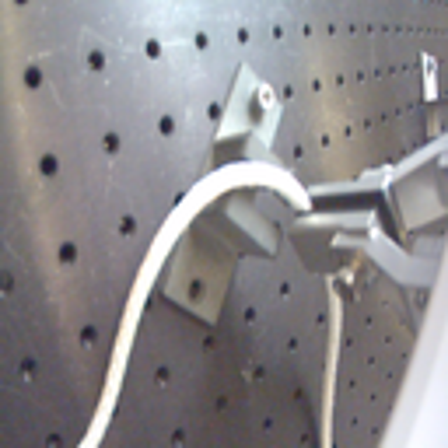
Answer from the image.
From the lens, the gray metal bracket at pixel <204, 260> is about 0.151m away.
